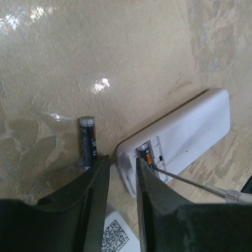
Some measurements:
Current distance from fingertips to the white card @ (115, 238)?
[A] 3.5cm
[B] 5.8cm
[C] 2.1cm
Answer: [B] 5.8cm
